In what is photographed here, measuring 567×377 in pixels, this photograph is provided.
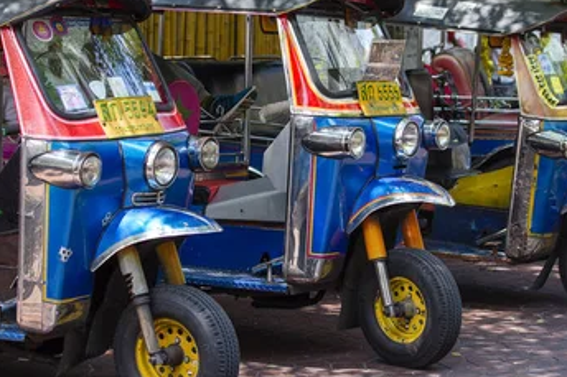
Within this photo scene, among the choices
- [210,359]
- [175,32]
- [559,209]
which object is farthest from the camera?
[175,32]

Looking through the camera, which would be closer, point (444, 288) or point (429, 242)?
point (444, 288)

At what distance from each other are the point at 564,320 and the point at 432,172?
1187 millimetres

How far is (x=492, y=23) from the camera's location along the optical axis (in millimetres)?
9480

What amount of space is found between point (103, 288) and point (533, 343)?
289cm

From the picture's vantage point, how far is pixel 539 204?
9.52 metres

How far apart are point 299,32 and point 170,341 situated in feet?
6.66

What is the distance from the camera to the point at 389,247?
329 inches

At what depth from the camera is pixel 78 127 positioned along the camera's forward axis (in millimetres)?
6775

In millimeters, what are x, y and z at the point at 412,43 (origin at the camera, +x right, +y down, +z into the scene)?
(1016, -1139, 12668)

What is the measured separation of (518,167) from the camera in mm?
9551

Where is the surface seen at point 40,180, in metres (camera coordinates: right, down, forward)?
(-1.00, -0.03, 6.66)

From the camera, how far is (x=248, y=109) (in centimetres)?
907

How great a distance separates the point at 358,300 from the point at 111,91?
1819 mm

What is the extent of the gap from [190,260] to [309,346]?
0.78 metres

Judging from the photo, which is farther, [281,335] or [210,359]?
[281,335]

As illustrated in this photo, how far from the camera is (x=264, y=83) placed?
1078cm

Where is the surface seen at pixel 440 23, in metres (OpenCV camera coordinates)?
(0.93, -0.97, 9.52)

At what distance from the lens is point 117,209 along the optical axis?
6.83 metres

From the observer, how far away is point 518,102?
10259 mm

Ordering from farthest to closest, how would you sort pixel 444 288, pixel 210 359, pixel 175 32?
pixel 175 32 > pixel 444 288 > pixel 210 359

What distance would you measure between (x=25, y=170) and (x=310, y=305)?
265 centimetres

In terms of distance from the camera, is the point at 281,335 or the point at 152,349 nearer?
the point at 152,349
